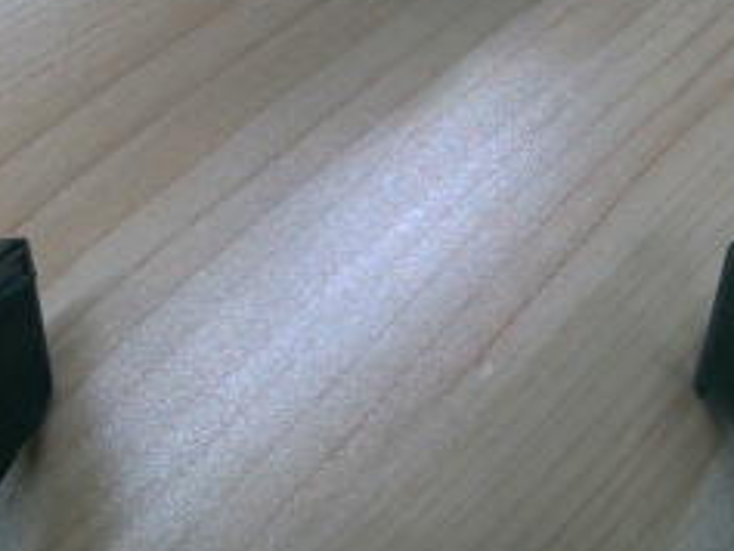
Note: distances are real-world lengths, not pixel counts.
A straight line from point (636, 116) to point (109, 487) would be 10 centimeters long.
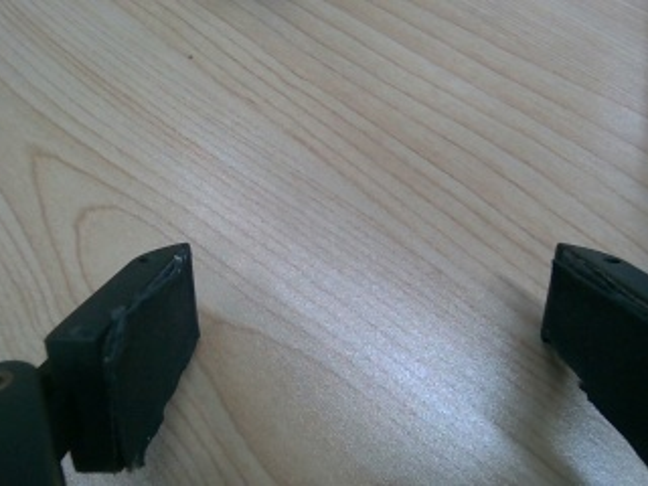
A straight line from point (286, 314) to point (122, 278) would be 4 centimeters long.
